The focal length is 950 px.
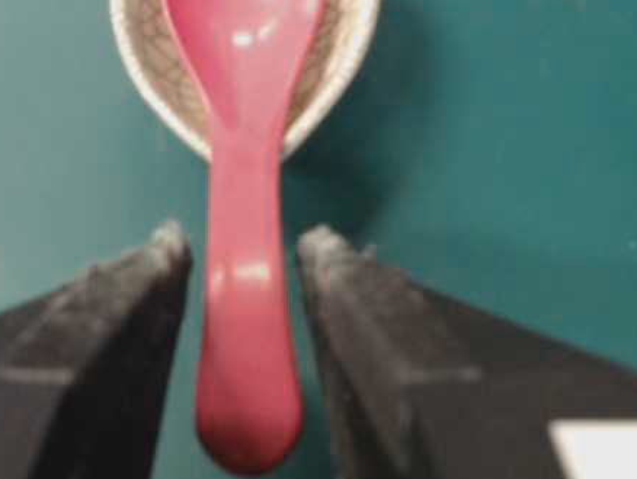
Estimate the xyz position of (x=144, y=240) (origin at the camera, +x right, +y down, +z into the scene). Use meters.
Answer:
(-0.041, 0.000, 0.220)

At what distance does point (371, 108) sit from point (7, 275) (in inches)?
3.88

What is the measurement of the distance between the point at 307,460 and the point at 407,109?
94 millimetres

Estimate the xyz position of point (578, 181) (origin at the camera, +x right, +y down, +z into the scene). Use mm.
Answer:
(62, -14, 230)

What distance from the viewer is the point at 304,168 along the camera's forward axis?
0.231 m

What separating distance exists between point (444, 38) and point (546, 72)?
1.10 inches

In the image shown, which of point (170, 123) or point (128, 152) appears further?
point (128, 152)

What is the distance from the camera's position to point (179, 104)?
21.4 cm

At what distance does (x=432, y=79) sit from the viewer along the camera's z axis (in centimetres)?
24.6

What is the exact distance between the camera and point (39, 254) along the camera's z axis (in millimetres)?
218

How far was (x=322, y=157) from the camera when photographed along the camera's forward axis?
23.3 centimetres

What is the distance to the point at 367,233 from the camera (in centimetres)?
22.1

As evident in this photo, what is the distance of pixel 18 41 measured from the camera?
0.835 ft

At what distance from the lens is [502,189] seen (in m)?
0.228

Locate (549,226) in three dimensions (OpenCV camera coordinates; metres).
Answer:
(0.053, -0.003, 0.223)

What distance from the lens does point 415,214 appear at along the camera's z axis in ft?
0.737

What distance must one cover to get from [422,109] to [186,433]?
0.331 ft

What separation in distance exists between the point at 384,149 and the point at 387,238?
26mm

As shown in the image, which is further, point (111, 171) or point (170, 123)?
point (111, 171)

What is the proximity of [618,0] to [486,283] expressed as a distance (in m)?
0.098
